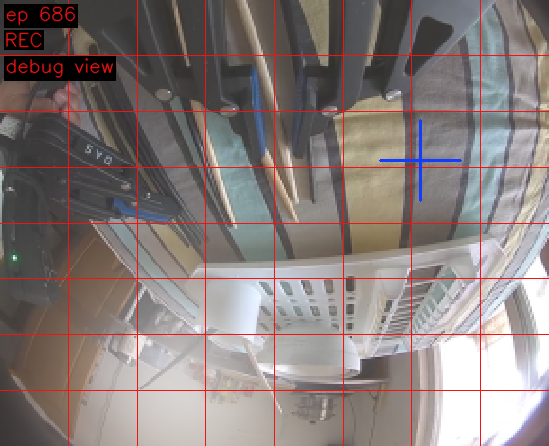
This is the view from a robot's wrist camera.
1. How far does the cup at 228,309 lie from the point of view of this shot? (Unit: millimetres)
190 mm
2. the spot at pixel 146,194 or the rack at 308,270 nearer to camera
the spot at pixel 146,194
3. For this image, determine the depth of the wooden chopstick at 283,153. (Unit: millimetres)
134 mm
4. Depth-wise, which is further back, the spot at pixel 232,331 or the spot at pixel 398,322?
the spot at pixel 398,322
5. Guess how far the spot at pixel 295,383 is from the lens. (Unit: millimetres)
916 mm
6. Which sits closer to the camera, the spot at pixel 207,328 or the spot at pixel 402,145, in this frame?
the spot at pixel 402,145
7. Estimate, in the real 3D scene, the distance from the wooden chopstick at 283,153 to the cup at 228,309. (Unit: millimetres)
158 mm
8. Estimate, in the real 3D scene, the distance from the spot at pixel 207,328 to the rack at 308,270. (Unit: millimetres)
142 mm
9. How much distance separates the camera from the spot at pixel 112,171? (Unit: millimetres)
97 mm
